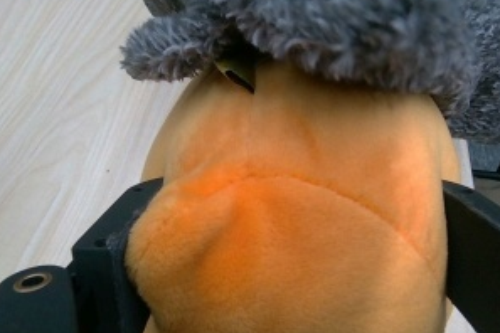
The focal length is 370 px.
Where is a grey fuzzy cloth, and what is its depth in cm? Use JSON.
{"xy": [352, 41], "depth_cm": 6.9}
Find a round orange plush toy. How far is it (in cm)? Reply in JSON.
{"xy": [285, 256], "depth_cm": 6.7}
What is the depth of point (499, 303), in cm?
7.2
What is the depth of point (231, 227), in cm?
6.8
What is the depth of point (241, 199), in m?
0.069
